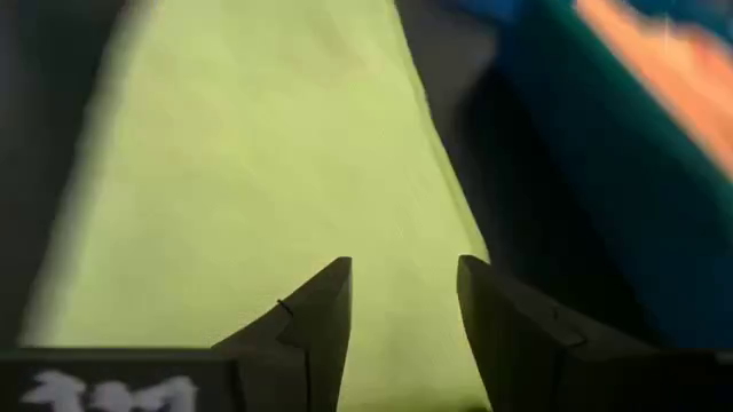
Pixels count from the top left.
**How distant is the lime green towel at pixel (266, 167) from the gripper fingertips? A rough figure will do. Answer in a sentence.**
Right now, the lime green towel at pixel (266, 167) is 9 cm from the gripper tips.

